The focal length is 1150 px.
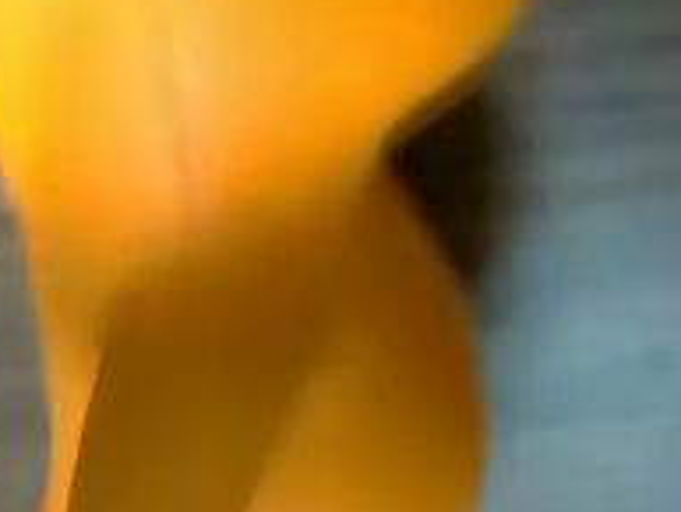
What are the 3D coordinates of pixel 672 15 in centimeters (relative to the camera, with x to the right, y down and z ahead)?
(4.4, -3.2, 15.3)

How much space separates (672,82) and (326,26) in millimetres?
69

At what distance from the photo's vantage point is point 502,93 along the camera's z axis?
0.166 metres

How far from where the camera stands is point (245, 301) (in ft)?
0.390

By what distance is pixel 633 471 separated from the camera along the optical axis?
19.5 centimetres

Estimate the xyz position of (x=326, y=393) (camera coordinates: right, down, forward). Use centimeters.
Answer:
(-0.2, 1.5, 13.1)

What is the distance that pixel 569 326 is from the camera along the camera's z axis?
184 mm

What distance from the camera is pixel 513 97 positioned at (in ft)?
0.543

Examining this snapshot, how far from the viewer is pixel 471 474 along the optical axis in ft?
0.495

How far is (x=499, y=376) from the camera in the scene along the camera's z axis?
19.3 cm

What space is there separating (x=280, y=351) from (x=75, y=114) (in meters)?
0.033

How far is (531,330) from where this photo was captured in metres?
0.186

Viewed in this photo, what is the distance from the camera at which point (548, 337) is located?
18.6cm

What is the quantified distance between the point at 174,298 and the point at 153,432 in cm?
1.3

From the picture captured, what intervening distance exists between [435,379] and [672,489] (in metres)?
0.071

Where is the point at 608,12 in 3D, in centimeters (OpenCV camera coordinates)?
(3.6, -3.3, 15.5)

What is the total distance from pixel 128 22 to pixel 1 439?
14.8 centimetres
